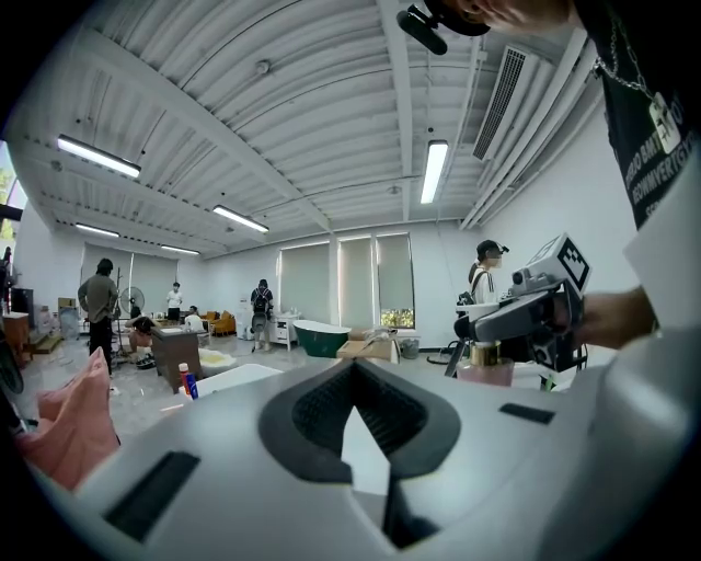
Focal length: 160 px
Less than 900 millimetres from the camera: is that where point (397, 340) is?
no
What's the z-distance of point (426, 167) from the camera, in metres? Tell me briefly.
Point (426, 167) appears at a camera distance of 1.490 metres.
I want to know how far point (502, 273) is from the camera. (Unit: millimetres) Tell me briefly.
From the lens, point (502, 273) is about 2299 millimetres away.
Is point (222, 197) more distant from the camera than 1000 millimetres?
yes
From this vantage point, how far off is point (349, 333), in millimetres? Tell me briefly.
The distance from the camera to point (349, 333) is 2883 millimetres.
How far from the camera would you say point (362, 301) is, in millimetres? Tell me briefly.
Relative to the camera, point (362, 301) sits at a depth of 3697 millimetres.
